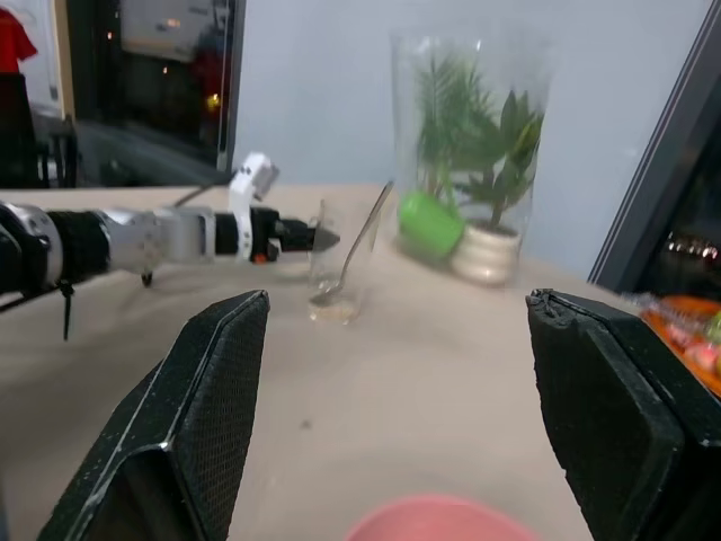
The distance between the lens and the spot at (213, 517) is 6 centimeters.
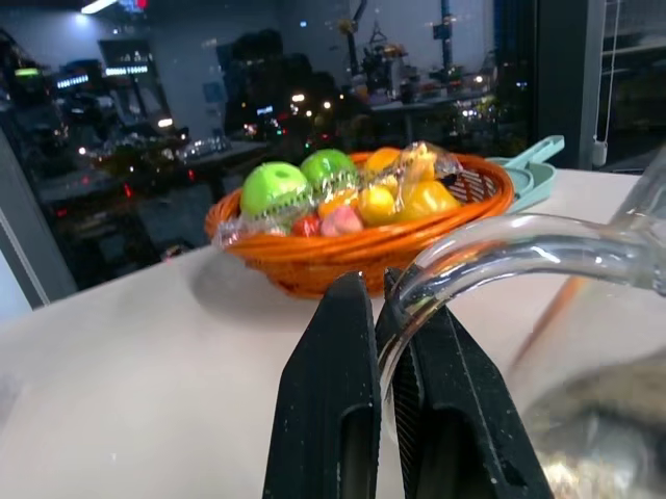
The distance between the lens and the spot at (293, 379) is 6 centimeters.
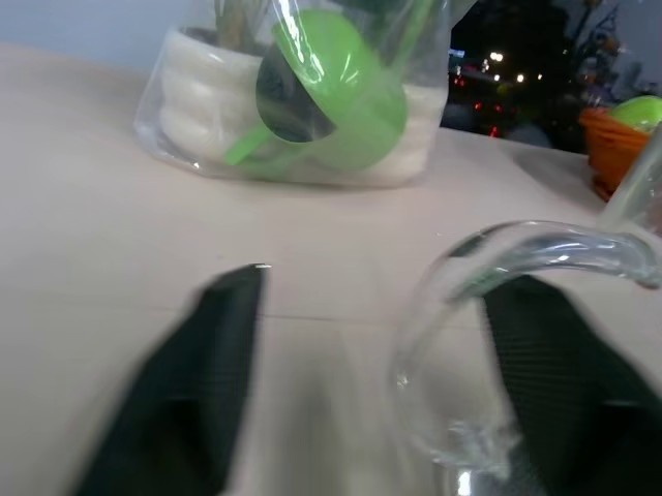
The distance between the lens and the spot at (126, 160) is 24 centimeters.
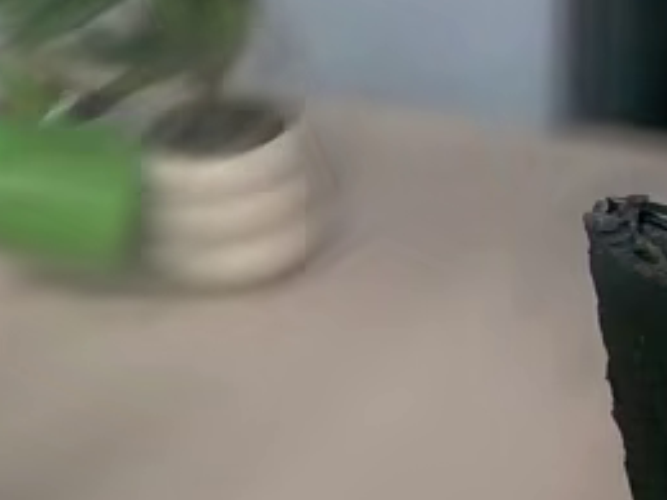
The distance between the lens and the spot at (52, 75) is 44 centimeters.
